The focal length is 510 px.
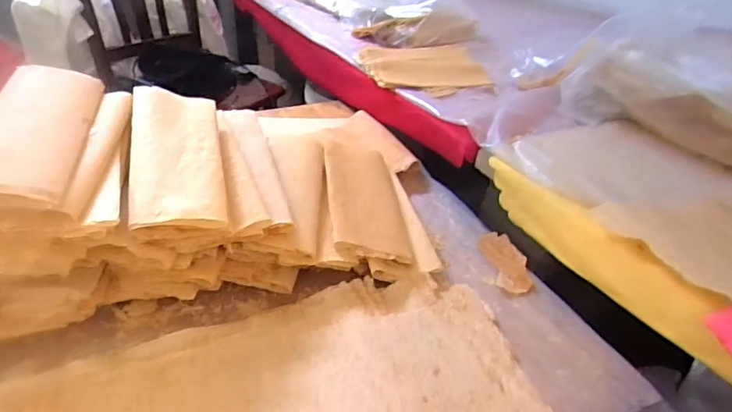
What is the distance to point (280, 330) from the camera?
2.113 ft

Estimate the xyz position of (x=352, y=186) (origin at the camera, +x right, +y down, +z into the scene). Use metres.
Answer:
(-0.022, -0.031, 0.817)

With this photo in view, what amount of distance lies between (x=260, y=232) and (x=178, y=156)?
0.15 meters

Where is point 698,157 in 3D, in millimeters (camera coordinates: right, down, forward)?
(544, -80, 827)

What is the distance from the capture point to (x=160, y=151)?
66.2 centimetres

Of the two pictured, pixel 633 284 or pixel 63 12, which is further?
pixel 63 12

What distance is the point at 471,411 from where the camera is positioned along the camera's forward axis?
0.57 metres

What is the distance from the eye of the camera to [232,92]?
166.3 centimetres

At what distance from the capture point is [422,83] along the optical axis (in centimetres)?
112.2

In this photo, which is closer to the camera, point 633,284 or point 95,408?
point 95,408

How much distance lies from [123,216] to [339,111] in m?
0.78

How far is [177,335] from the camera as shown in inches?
25.57

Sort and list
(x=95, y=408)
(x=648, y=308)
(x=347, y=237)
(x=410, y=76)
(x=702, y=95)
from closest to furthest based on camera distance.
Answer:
1. (x=95, y=408)
2. (x=648, y=308)
3. (x=347, y=237)
4. (x=702, y=95)
5. (x=410, y=76)

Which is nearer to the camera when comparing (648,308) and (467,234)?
(648,308)

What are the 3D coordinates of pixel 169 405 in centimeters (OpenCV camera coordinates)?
(-21.1, 21.4, 54.4)

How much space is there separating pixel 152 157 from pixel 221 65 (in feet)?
3.54

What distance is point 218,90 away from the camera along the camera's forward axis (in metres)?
1.66

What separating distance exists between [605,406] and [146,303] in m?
0.60

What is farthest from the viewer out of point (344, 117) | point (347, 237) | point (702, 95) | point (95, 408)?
point (344, 117)

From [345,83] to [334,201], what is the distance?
630 mm

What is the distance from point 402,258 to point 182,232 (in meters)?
0.32

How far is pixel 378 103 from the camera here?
116.9 centimetres

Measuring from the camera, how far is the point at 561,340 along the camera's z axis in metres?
0.67
